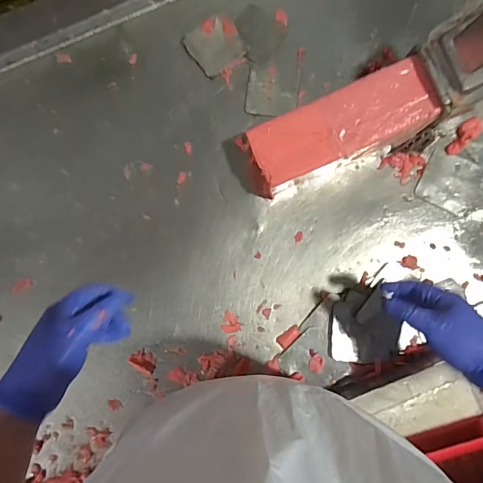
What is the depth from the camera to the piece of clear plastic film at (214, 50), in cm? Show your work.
Opposite edges: (193, 59), (236, 28)
Real span across the view ≈ 8.7 cm
Apparent span = √((236 - 193)² + (59 - 28)²) = 53 px
Focal length ≈ 430 px
Depth = focal length × real span / apparent span = 430 × 8.7 / 53 = 70.6 cm
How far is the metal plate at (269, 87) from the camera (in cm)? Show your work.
Opposite edges: (277, 56), (276, 116)
Real span across the view ≈ 9.8 cm
Apparent span = √((277 - 276)² + (116 - 56)²) = 60 px
Depth = focal length × real span / apparent span = 430 × 9.8 / 60 = 70.2 cm
